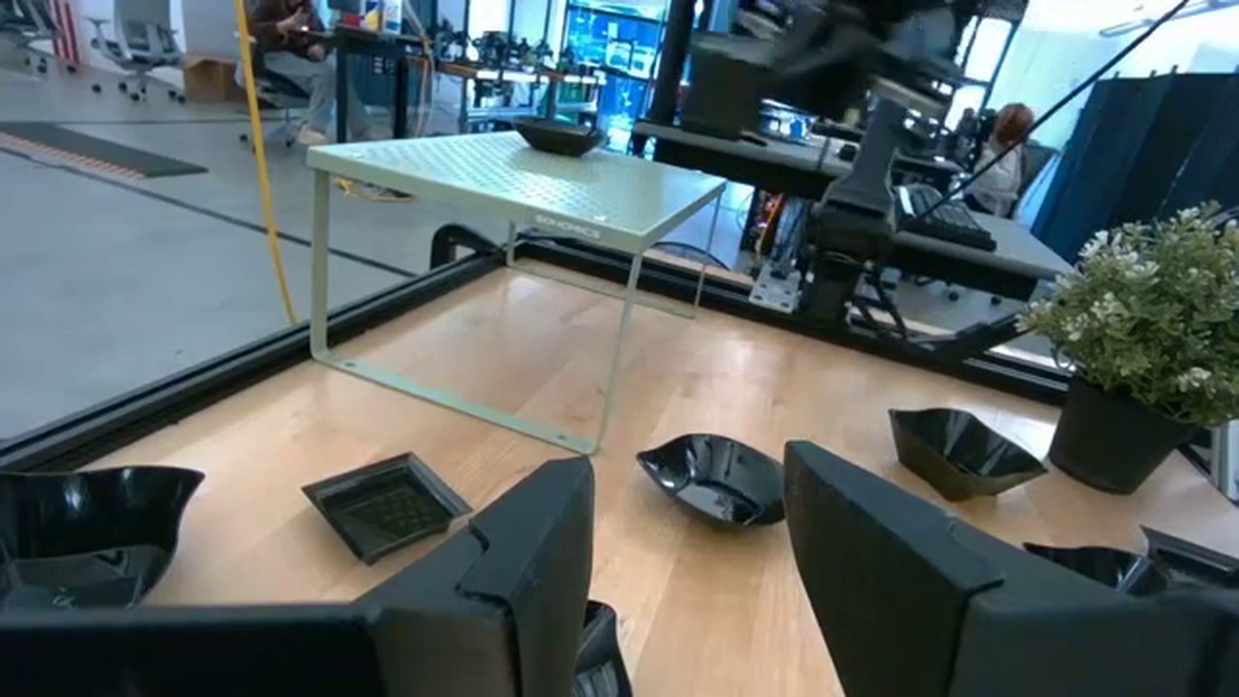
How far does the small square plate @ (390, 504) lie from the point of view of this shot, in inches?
12.8in
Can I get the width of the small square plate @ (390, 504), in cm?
5.7cm
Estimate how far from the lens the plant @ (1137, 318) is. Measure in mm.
424mm
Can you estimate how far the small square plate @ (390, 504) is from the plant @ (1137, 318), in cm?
49.4cm
